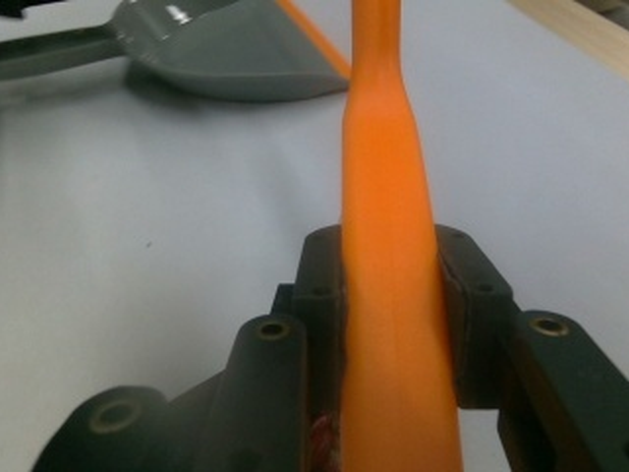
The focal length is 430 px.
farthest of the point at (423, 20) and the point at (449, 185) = The point at (423, 20)
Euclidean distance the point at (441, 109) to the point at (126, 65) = 24 centimetres
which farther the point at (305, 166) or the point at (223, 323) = The point at (305, 166)
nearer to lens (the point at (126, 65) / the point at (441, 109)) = The point at (441, 109)
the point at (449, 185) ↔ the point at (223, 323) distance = 14 centimetres
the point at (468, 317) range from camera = 7 centimetres
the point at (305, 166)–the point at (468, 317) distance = 19 centimetres
